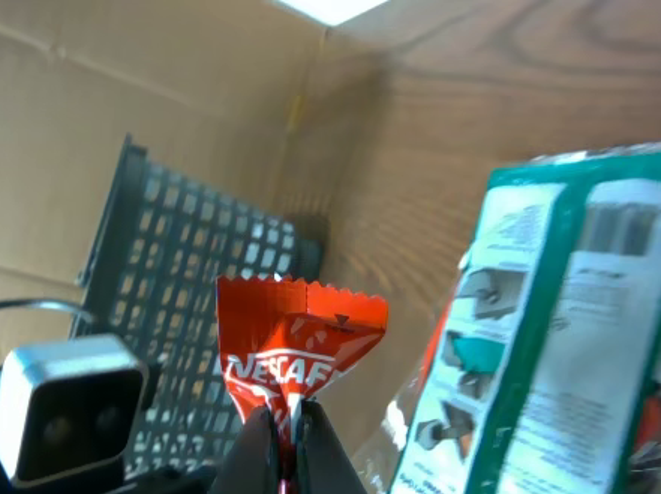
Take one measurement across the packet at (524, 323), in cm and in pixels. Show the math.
Physical size ≈ 12.9 cm
Edge pixels: (450, 303), (652, 359)
Size in the image = √((652 - 450)² + (359 - 303)²) = 210 px
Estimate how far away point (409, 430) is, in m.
0.347
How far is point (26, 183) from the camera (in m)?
0.823
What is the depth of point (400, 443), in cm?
39.1
